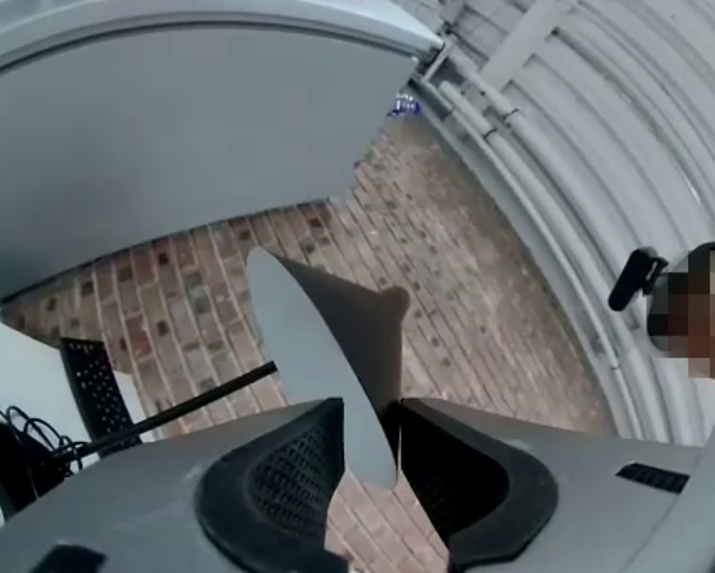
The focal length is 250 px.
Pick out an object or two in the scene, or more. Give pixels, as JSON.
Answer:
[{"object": "lamp shade", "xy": [314, 333]}]

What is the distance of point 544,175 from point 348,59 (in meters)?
1.44

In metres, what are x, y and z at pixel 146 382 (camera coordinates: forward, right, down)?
(0.478, -0.488, 0.225)

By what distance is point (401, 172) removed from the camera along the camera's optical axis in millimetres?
1096

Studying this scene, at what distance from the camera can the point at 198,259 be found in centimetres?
63.3

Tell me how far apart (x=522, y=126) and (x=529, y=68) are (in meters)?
0.61

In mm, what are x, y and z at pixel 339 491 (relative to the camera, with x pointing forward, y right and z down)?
(535, -47, 508)

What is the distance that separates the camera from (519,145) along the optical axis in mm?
1262

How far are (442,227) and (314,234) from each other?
56.8cm

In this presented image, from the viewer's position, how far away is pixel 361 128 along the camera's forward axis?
558 mm

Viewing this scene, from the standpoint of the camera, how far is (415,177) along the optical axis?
112.2 cm

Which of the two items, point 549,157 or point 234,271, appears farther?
point 549,157

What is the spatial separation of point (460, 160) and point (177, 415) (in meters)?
1.69

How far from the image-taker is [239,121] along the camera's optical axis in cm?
39.5

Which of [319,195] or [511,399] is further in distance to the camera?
[511,399]

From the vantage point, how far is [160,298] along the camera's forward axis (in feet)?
1.83

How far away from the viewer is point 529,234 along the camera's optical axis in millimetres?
1301

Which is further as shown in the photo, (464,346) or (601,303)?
(601,303)
